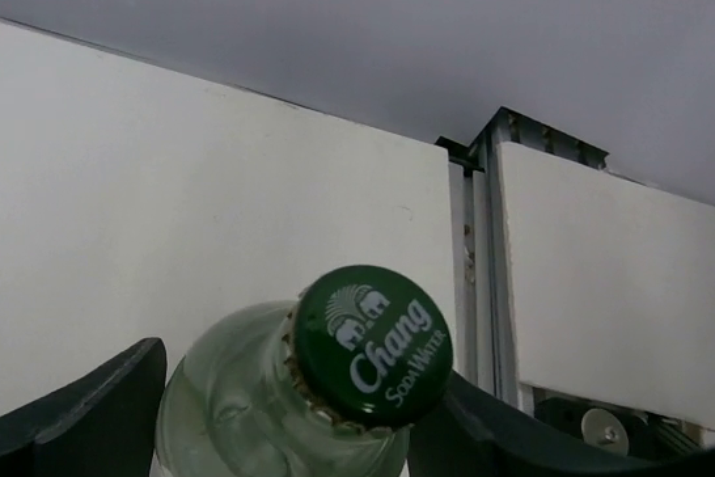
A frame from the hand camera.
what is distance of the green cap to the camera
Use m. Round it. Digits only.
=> 0.09
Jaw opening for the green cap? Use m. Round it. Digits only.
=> 0.03
